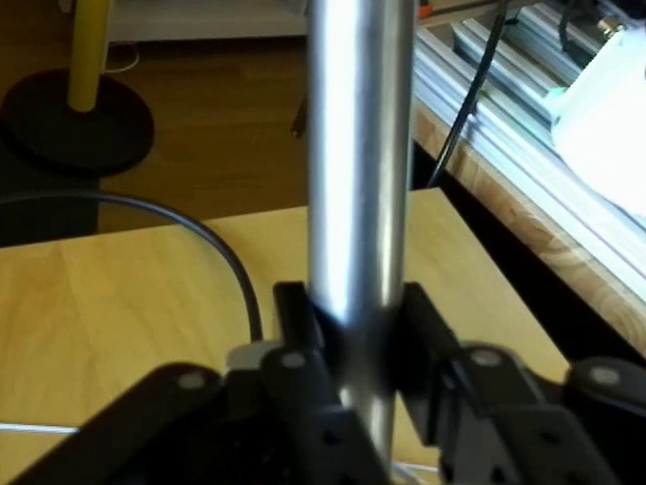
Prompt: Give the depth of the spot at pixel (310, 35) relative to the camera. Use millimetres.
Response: 138 millimeters.

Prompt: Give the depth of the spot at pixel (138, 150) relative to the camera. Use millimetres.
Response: 1512 millimeters.

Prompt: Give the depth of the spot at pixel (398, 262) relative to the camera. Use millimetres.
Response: 152 millimeters.

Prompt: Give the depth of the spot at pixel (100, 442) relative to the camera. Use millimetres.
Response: 100 millimeters.

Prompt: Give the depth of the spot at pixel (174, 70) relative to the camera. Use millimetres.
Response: 1771 millimeters.

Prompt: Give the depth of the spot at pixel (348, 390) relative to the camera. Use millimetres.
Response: 156 millimeters.

